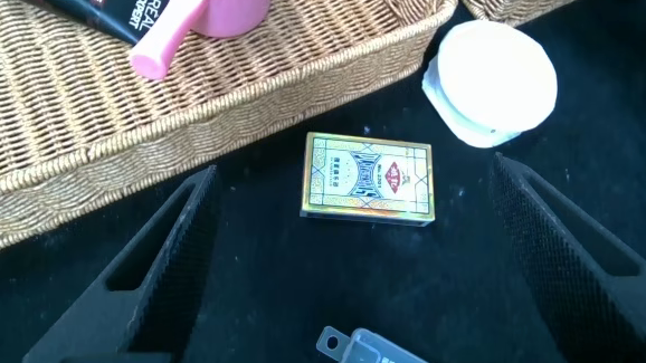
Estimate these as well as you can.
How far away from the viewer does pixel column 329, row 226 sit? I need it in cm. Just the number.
26.6
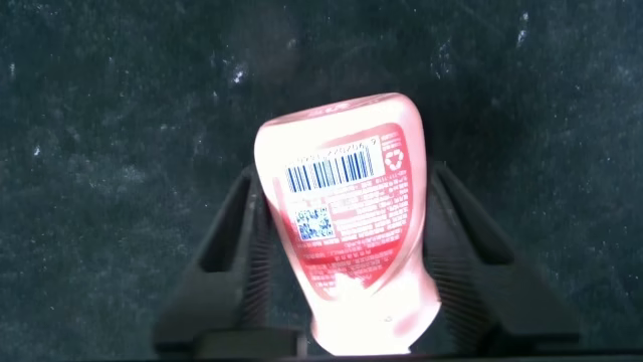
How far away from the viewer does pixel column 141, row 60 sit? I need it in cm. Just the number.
10.8
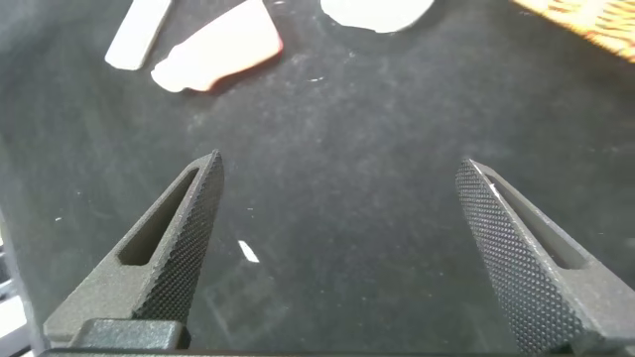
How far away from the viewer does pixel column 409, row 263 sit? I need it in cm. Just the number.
20.8
